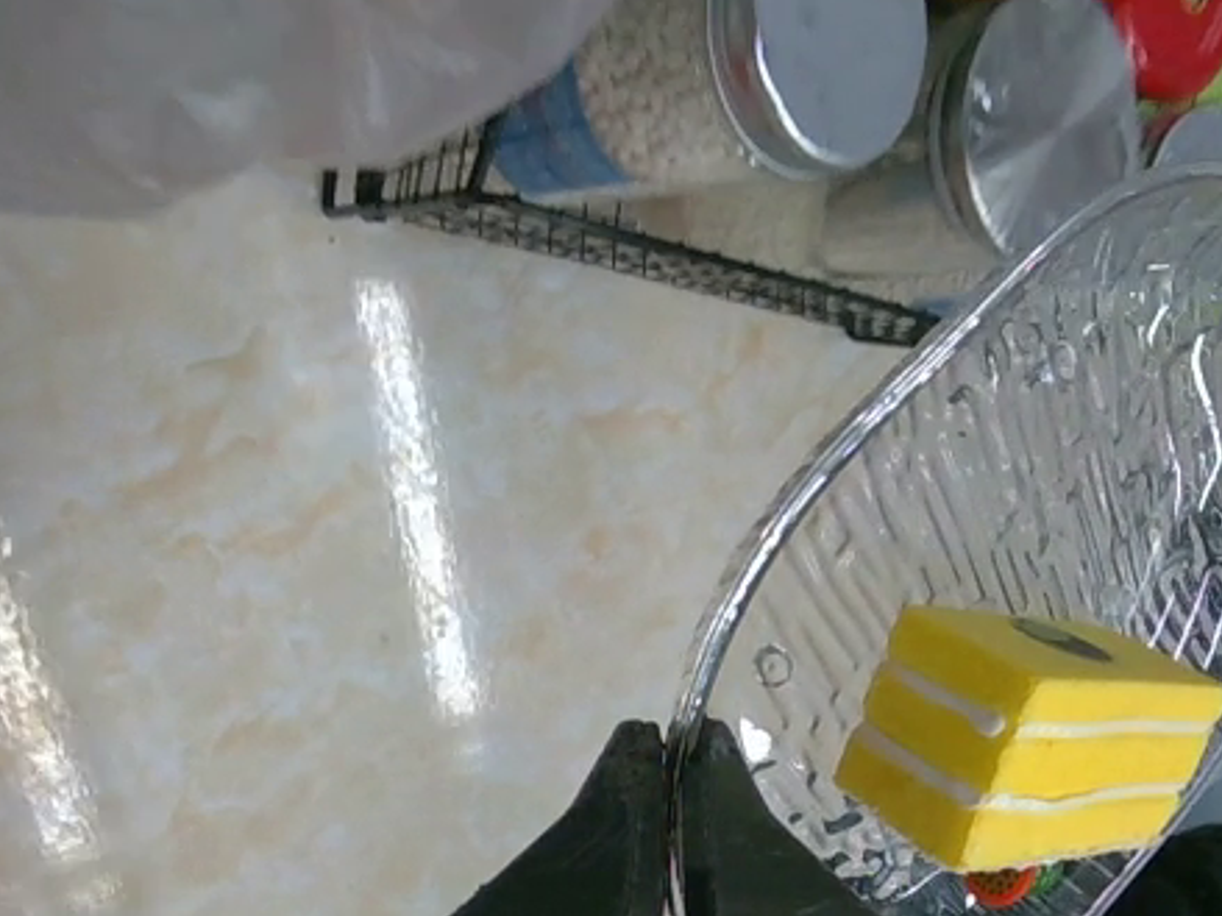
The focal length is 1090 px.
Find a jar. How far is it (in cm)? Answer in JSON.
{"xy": [1025, 132], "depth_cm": 26.3}
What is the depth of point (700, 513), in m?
0.477
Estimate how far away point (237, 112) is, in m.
0.129
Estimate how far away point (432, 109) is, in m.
0.152
